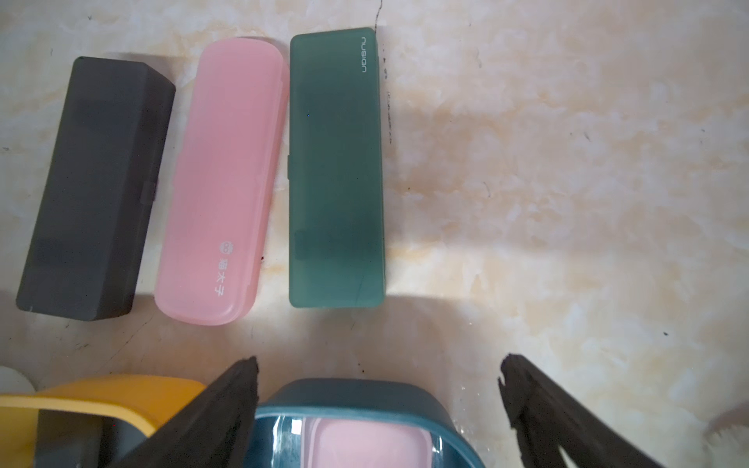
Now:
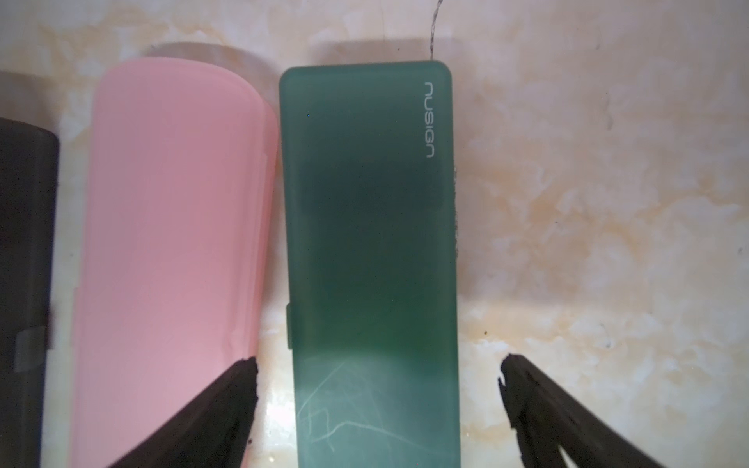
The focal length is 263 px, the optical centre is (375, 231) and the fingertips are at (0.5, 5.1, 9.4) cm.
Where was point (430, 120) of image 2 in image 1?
[364, 55]
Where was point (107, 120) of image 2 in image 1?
[204, 70]
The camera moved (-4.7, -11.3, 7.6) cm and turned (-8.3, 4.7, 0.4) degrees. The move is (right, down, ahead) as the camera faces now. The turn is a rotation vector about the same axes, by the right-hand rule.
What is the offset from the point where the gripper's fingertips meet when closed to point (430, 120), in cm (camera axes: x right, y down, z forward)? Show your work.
In image 1: (364, 55)
Lens distortion: small, but non-square pixels can throw off triangulation
Estimated depth ≈ 10.5 cm
Right of the camera ≈ 2.2 cm
Down from the camera ≈ -4.1 cm
Offset = (right, down, depth) − fingertips = (2.2, -4.1, 10.5) − (0.5, 5.1, 9.4) = (1.7, -9.2, 1.1) cm
Would closing now pinch that exact spot? no
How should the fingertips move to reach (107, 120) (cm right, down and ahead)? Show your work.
In image 1: (204, 70)
Lens distortion: small, but non-square pixels can throw off triangulation
Estimated depth ≈ 11.6 cm
Right of the camera ≈ -11.9 cm
Down from the camera ≈ -4.6 cm
Offset = (right, down, depth) − fingertips = (-11.9, -4.6, 11.6) − (0.5, 5.1, 9.4) = (-12.4, -9.7, 2.2) cm
Would closing now pinch that exact spot? no
